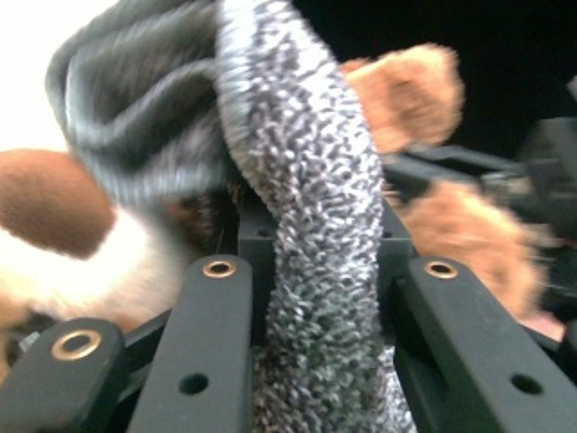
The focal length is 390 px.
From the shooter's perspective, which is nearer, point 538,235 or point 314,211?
point 314,211

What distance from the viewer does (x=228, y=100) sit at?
3.15 inches

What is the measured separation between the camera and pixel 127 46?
9.6 centimetres

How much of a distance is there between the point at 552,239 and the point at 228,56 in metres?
0.152

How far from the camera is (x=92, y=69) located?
9.8 centimetres

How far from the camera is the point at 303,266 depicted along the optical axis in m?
0.076

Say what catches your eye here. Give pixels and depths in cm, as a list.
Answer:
- grey knit (311, 224): 7.6 cm

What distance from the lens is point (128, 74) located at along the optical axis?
9.9 centimetres

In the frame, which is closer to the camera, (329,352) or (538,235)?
(329,352)

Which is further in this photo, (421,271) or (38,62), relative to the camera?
(38,62)

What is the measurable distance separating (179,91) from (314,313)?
2.45 inches

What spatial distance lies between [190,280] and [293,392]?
0.030 meters

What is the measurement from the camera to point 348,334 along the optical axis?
7.6cm

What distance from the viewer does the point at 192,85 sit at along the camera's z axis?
0.095 meters

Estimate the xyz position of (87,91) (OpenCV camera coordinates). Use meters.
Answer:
(-0.052, -0.033, 0.100)

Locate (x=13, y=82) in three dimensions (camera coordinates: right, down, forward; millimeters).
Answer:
(-163, -80, 228)

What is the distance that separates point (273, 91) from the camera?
7.8cm

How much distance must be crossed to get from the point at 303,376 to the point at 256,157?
4.4 centimetres
